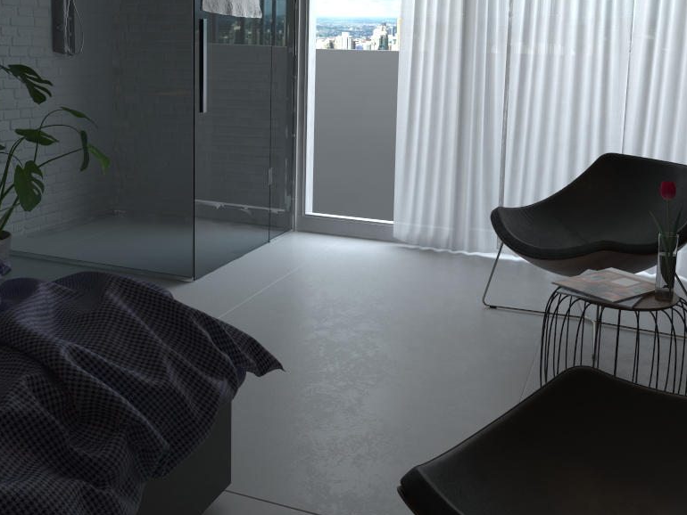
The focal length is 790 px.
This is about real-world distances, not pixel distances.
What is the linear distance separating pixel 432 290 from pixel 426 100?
1181mm

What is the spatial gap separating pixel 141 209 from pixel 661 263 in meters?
2.47

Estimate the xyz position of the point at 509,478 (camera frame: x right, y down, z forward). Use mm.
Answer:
(328, 432, 1641)

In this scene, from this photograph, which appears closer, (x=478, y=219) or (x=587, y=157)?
(x=587, y=157)

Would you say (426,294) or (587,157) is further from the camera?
(587,157)

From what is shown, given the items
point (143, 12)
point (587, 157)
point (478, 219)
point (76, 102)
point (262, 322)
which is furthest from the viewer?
point (478, 219)

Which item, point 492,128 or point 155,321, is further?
point 492,128

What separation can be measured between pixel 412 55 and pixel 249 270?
58.5 inches

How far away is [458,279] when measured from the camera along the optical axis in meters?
4.05

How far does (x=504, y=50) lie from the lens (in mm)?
4173

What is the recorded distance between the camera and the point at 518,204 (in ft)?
14.3

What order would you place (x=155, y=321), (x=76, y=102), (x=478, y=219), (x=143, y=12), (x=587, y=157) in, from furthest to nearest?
(x=478, y=219) → (x=587, y=157) → (x=76, y=102) → (x=143, y=12) → (x=155, y=321)

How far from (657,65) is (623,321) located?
4.50 feet

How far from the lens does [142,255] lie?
12.9 ft

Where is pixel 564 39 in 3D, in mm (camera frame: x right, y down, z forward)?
(1155, -1135, 4043)

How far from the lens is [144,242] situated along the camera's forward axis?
154 inches

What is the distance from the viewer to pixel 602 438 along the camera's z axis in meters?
1.74

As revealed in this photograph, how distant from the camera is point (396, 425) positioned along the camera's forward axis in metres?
2.54

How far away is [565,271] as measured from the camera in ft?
10.4

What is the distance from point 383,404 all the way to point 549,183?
6.80ft

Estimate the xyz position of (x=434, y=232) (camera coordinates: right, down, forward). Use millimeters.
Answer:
(522, -149, 4585)

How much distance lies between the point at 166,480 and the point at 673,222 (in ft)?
7.91

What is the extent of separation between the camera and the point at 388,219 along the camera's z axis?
4780mm
